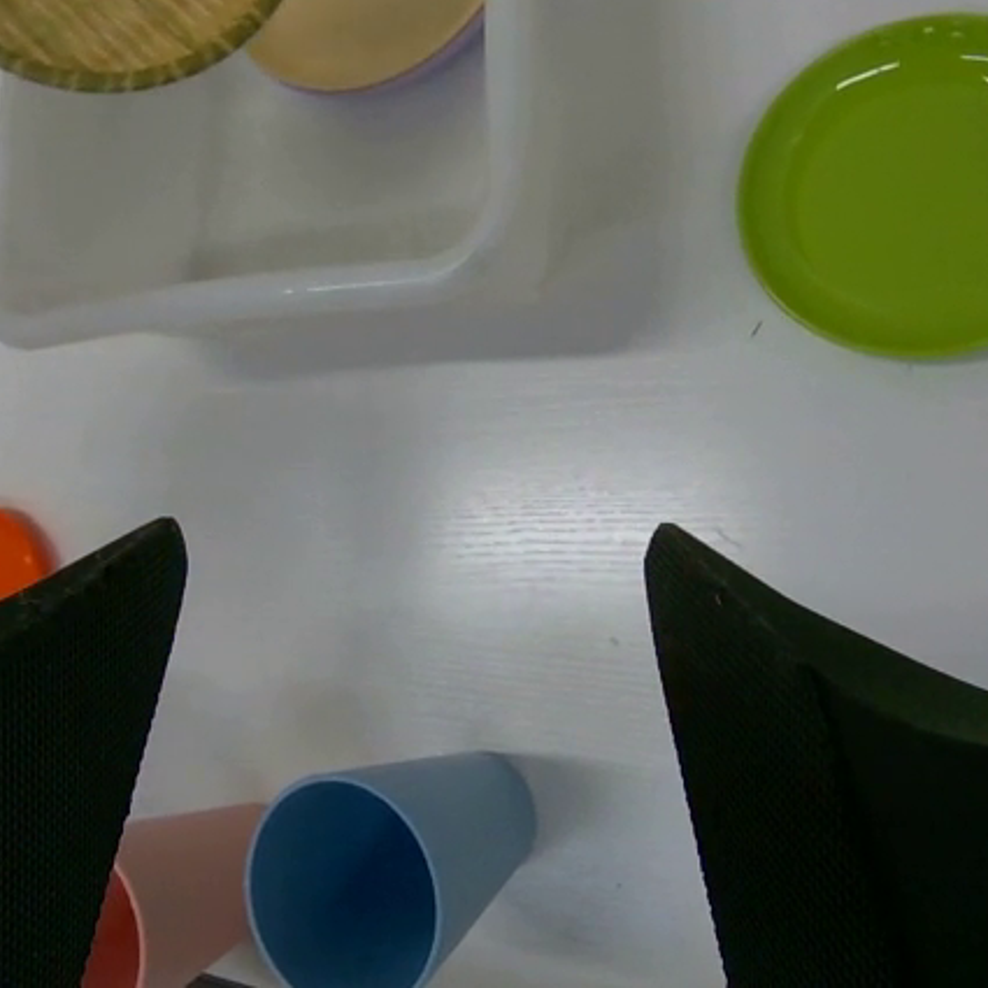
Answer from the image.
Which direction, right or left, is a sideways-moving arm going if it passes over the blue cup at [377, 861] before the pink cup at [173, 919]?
left
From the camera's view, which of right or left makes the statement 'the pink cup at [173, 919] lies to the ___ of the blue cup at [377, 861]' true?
left
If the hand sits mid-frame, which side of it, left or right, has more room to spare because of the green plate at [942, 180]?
left
